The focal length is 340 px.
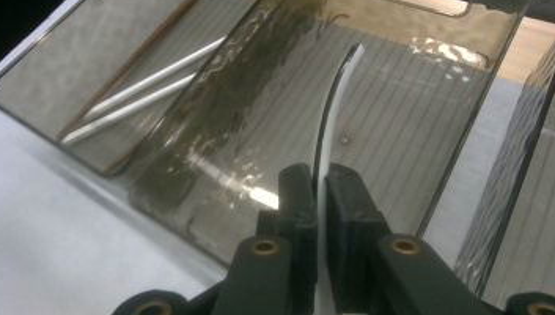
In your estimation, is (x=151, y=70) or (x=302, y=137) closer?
(x=302, y=137)

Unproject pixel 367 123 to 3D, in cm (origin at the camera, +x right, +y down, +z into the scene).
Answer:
(7.4, -2.8, 28.0)

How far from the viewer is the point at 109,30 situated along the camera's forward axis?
1.080 feet

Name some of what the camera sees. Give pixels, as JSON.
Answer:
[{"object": "white spoon", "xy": [335, 96]}]

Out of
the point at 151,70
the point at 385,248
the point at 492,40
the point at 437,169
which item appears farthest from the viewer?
the point at 151,70

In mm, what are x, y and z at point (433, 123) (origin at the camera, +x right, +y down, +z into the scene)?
(124, -27, 270)

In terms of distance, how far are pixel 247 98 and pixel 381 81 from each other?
117mm

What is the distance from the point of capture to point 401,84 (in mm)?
292

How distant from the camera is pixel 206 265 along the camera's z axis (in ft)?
0.824

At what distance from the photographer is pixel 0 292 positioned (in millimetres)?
270

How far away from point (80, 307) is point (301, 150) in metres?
0.205

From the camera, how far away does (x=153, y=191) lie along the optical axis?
0.720 ft

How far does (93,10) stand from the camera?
309 millimetres

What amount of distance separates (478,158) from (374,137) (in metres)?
0.078

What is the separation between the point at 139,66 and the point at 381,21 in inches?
9.52

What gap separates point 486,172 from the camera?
247mm

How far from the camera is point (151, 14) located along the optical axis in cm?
36.2

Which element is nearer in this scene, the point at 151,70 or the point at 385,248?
the point at 385,248
